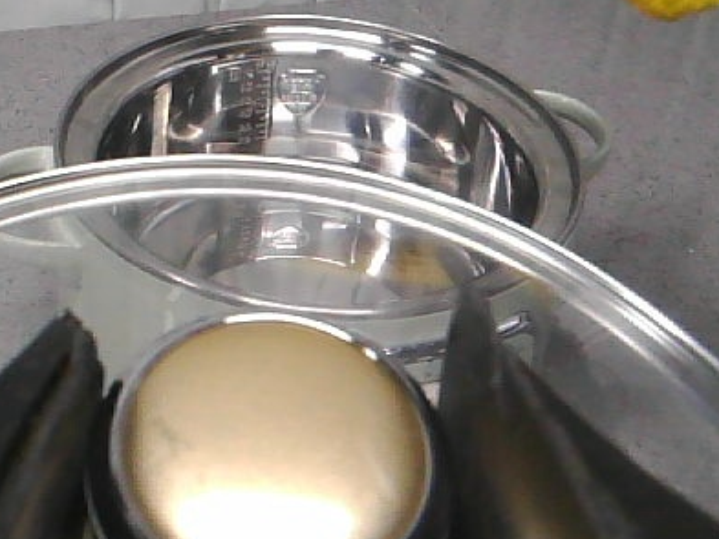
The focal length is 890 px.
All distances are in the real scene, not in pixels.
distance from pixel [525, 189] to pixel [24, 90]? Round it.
42 cm

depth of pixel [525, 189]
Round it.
41 cm

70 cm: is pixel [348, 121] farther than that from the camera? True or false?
false

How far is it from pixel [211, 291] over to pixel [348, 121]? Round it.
21 cm

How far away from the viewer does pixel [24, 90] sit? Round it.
65 cm

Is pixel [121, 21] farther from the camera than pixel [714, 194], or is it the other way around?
pixel [121, 21]

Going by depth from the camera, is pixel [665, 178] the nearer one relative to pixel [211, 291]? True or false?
false

